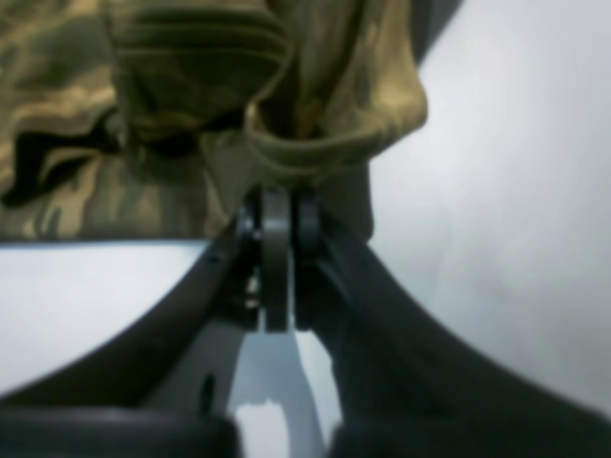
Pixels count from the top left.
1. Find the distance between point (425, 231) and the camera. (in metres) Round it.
Roughly 0.15 metres.
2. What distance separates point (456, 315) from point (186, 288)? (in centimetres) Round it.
Roughly 11 centimetres.
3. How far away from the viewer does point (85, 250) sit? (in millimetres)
Roughly 157 millimetres.
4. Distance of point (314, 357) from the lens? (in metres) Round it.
Roughly 0.14 metres.
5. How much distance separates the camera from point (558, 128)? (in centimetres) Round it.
Roughly 15 centimetres.
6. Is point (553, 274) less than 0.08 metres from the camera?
No.
